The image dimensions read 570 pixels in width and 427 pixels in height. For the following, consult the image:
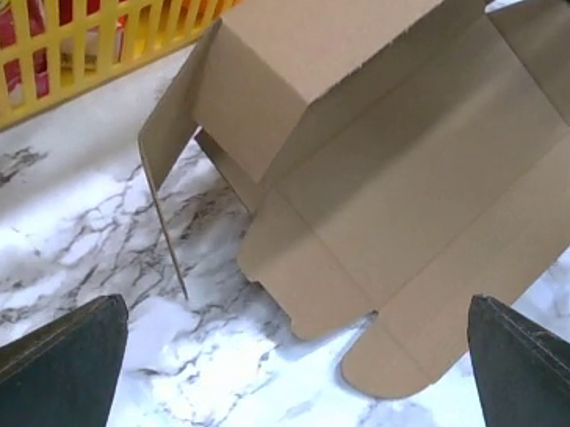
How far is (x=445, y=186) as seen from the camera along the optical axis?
36.0cm

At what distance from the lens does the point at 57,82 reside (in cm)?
33.4

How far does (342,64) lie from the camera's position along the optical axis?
212 millimetres

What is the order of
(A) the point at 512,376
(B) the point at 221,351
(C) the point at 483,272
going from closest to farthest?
(A) the point at 512,376
(B) the point at 221,351
(C) the point at 483,272

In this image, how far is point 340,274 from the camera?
1.105 feet

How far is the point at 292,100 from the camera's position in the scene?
21.3cm

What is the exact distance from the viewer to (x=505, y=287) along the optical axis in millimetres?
360

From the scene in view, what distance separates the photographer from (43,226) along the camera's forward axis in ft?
1.065

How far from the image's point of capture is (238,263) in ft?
1.062

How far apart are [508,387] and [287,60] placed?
0.453ft

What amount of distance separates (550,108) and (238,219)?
0.208 metres

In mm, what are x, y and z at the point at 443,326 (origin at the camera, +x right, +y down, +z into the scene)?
(91, 64, 343)

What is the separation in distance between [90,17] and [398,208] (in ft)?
0.626

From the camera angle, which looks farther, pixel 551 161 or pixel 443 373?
pixel 551 161

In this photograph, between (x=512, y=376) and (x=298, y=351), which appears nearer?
(x=512, y=376)

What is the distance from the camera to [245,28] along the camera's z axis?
21.9 cm

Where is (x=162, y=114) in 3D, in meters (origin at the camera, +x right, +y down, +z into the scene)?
(-0.046, -0.037, 0.234)

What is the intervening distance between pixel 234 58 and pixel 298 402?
0.175 metres

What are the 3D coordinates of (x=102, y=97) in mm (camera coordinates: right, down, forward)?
(-108, -68, 372)

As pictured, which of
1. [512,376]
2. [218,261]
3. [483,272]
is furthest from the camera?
[483,272]

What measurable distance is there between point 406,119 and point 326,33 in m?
0.149

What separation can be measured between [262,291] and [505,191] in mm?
162

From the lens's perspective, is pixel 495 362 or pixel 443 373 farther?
pixel 443 373
